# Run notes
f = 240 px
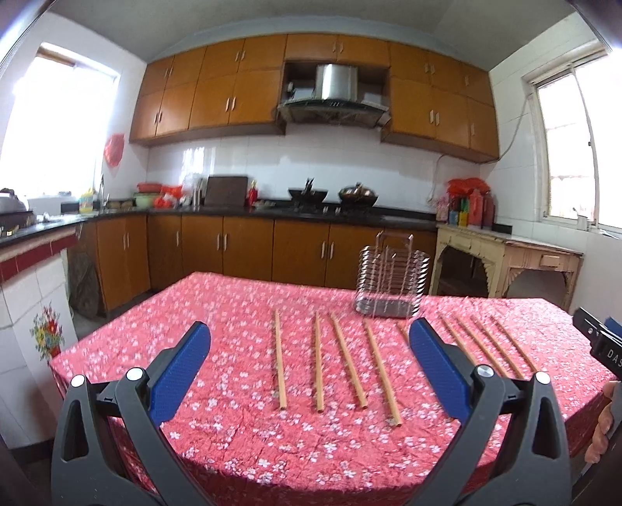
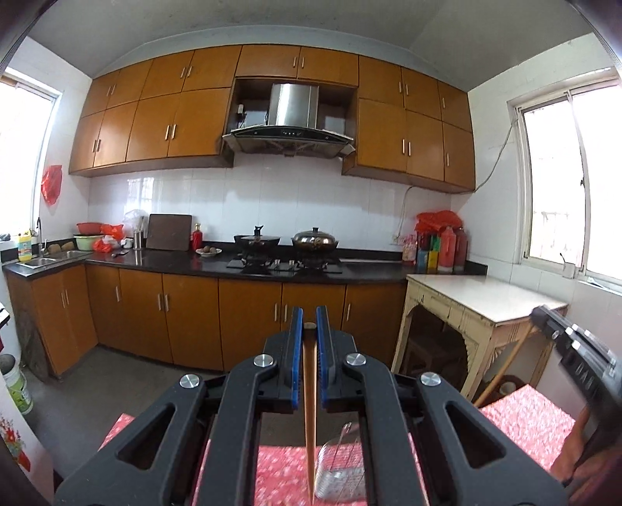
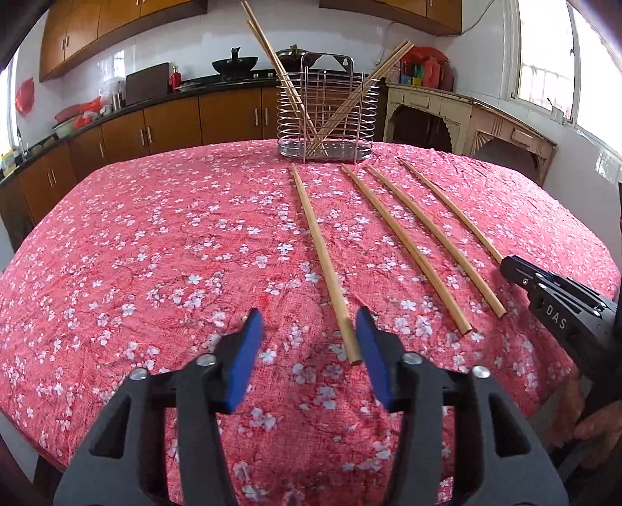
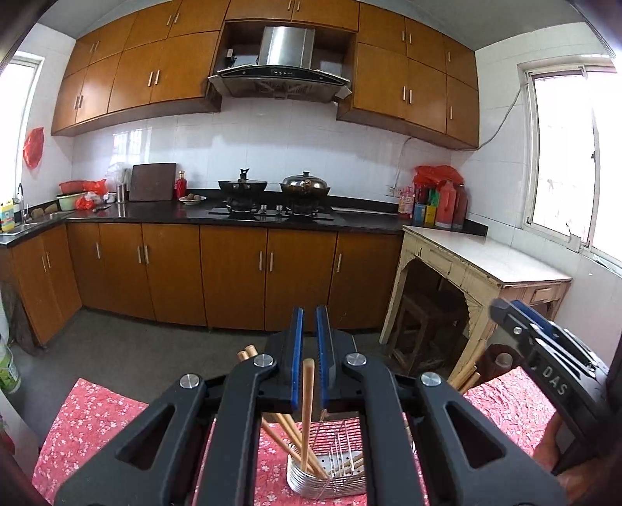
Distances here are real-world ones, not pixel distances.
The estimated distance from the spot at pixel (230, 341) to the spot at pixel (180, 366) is 366 mm.
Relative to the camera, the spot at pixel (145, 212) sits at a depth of 1209 mm.
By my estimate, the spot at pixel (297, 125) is 1580 mm from the camera.
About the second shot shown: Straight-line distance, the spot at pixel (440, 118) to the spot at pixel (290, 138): 1235 mm.
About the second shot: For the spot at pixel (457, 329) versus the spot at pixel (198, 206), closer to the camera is the spot at pixel (457, 329).
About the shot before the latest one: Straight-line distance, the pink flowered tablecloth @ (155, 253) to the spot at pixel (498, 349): 260 mm.
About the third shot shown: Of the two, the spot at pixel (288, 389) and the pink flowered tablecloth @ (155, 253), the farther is the pink flowered tablecloth @ (155, 253).
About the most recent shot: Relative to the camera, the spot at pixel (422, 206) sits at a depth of 1710 mm.
